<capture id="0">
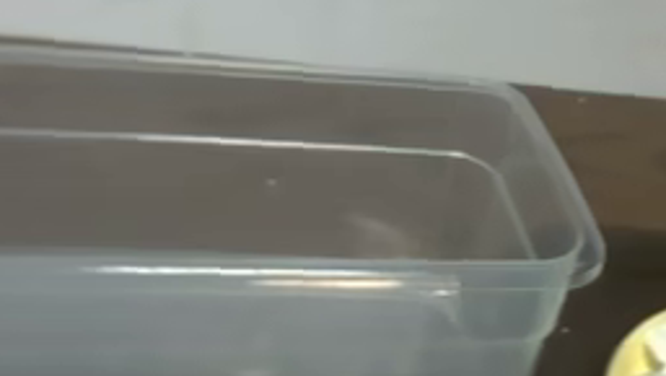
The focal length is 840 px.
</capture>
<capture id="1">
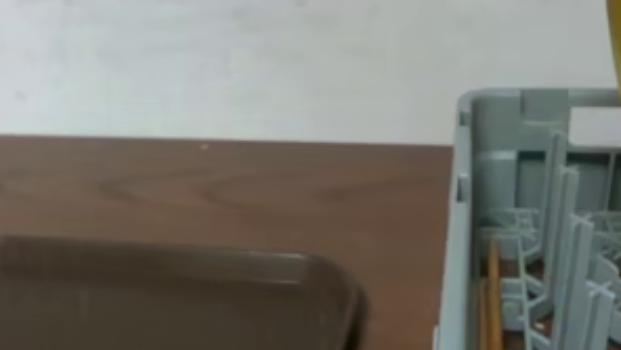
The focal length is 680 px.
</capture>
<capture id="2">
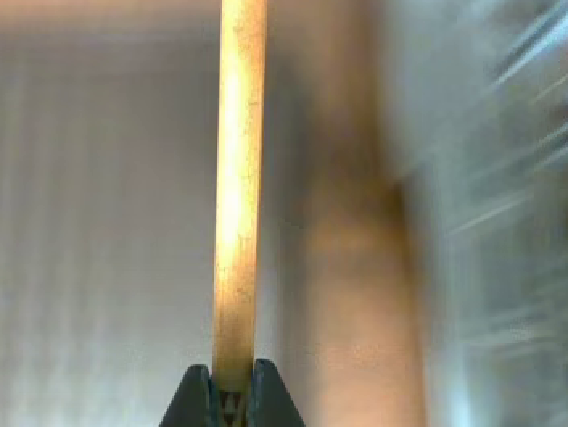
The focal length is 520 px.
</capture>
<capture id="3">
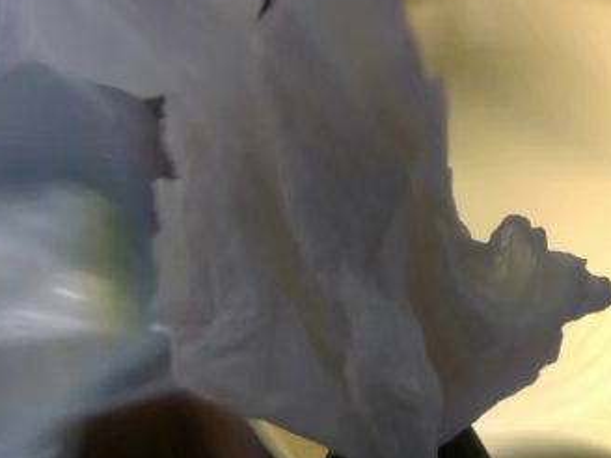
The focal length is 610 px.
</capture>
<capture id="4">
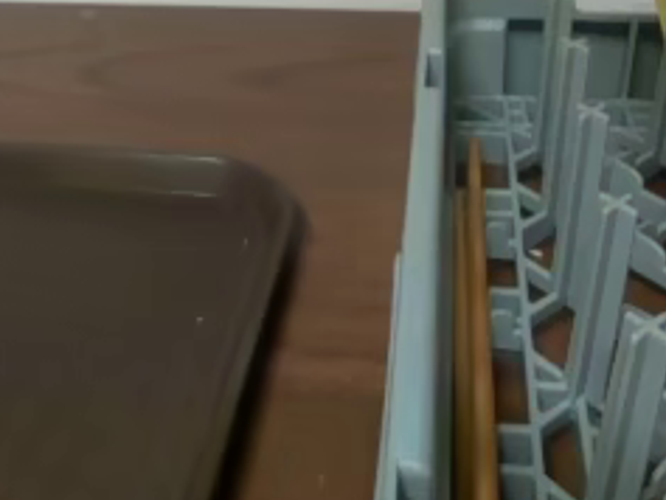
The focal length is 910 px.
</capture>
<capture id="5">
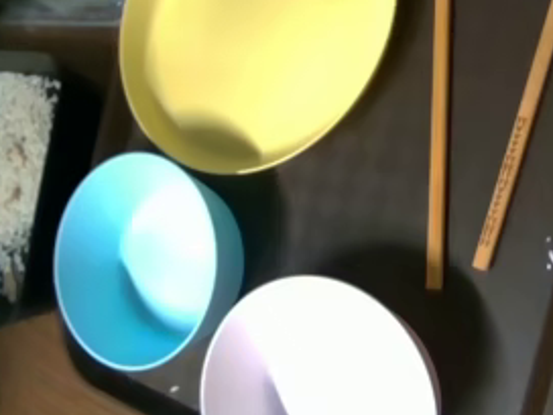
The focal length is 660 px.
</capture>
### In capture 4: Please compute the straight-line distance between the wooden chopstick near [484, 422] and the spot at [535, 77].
about 22.2 cm

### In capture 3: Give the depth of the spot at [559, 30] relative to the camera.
about 18.5 cm

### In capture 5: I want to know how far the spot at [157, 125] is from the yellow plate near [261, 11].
about 9.2 cm

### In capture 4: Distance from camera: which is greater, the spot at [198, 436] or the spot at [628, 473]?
the spot at [198, 436]

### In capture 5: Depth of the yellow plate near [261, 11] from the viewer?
about 38.5 cm

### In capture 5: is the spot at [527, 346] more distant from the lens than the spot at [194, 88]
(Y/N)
N

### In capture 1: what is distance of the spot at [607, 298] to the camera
about 24.3 cm

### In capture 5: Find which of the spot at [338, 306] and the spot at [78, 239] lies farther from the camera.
the spot at [78, 239]

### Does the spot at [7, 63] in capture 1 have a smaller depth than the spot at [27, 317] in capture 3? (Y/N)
N

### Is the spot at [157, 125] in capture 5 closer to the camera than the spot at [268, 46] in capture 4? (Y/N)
Y

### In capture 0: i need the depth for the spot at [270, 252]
about 38.6 cm

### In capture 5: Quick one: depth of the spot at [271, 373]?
about 34.2 cm

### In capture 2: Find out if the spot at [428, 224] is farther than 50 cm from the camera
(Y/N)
N

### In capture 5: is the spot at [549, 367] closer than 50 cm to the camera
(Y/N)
Y

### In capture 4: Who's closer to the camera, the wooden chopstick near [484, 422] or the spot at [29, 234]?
the wooden chopstick near [484, 422]

